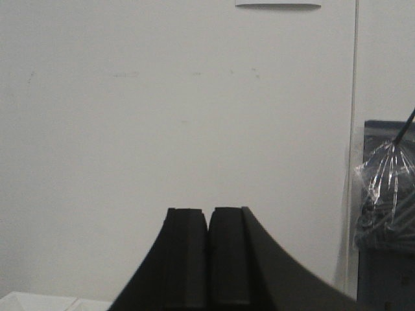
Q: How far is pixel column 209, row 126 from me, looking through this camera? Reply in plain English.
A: The range from the camera to pixel column 209, row 126 is 77.7 centimetres.
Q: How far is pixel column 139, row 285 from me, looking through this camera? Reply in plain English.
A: The range from the camera to pixel column 139, row 285 is 7.2 centimetres.
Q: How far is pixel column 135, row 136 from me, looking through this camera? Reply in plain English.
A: The range from the camera to pixel column 135, row 136 is 78.8 centimetres.
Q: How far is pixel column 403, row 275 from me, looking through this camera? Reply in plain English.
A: The range from the camera to pixel column 403, row 275 is 70.6 centimetres.
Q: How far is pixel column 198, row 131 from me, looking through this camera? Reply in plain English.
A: The range from the camera to pixel column 198, row 131 is 77.8 centimetres.
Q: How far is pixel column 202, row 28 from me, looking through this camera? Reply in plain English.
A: The range from the camera to pixel column 202, row 28 is 78.2 centimetres.
